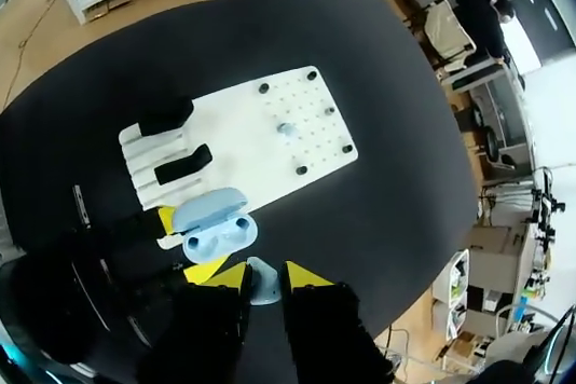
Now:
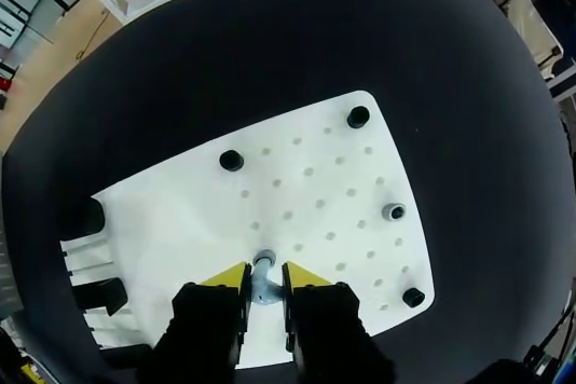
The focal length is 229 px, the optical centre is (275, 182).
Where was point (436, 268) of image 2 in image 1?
[354, 141]
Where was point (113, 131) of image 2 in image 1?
[178, 74]
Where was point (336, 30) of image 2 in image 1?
[299, 38]
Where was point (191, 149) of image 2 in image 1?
[240, 84]
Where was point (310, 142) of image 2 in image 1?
[292, 84]
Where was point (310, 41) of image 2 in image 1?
[287, 42]
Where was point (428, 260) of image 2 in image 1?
[350, 136]
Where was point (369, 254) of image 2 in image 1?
[322, 128]
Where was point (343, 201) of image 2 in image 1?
[309, 107]
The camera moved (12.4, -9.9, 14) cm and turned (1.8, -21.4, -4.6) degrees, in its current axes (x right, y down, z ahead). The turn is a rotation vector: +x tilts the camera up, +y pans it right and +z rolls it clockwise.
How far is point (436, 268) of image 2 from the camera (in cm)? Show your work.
Same point in image 1: (354, 141)
Lens distortion: too large to triangulate
Depth ≈ 12.2 cm
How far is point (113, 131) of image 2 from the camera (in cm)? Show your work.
Same point in image 1: (178, 74)
Lens distortion: too large to triangulate
Depth ≈ 15.5 cm
